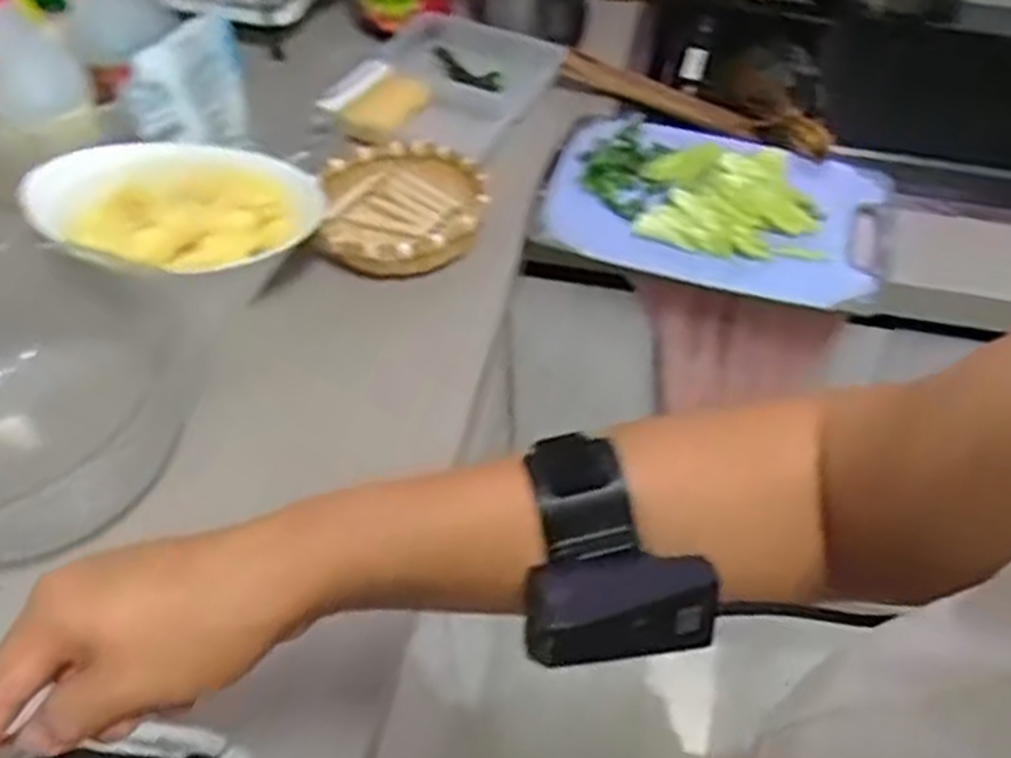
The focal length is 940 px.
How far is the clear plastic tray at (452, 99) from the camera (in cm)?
97.0
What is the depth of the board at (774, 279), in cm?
90.6
